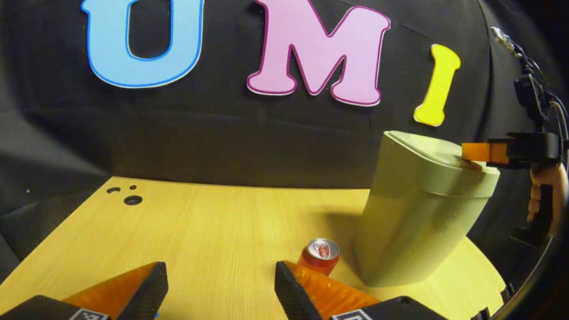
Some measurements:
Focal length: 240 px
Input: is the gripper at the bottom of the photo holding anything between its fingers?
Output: no, its fingers are open and it doesn't seem to be holding anything.
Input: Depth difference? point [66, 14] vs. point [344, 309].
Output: 0.176 m
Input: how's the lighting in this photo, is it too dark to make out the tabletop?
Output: no, the tabletop is brightly lit and easy to see, though the backdrop behind it is dark.
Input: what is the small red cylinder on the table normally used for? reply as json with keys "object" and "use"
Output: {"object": "drink can", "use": "holding a soft drink"}
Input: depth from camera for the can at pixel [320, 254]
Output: 0.334 m
